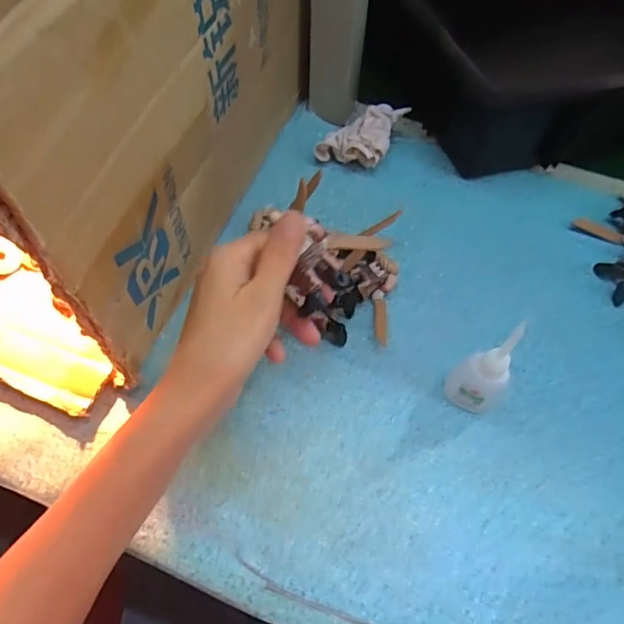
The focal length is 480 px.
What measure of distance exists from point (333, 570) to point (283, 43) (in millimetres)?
389

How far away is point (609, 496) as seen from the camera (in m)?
0.309

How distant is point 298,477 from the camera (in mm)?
309

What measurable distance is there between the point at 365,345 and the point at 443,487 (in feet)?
0.359

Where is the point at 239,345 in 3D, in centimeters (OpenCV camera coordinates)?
(-3.5, 1.6, 23.3)

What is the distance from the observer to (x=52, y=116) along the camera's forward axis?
7.32 inches

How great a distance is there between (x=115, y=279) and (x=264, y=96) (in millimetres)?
217

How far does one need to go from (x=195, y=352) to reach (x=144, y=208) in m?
0.095

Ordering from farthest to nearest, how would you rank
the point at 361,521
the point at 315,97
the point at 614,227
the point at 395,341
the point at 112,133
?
the point at 315,97 → the point at 614,227 → the point at 395,341 → the point at 361,521 → the point at 112,133

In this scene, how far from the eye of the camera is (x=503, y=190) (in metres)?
0.438

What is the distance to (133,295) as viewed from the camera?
0.957ft

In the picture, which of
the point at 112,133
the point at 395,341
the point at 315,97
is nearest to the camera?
the point at 112,133

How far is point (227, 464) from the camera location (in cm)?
31.1

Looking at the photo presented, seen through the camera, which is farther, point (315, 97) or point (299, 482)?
point (315, 97)

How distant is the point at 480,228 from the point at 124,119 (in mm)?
297

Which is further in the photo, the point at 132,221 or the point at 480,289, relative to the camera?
the point at 480,289

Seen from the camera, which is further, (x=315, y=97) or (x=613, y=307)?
(x=315, y=97)

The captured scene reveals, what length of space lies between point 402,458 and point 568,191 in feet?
0.966

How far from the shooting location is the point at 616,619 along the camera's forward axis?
272mm

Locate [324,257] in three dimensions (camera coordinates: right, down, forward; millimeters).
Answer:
(7, -31, 278)

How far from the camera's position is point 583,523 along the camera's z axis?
300mm

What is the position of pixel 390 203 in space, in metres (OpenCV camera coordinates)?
(0.069, -0.095, 0.427)

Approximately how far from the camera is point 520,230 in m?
0.413
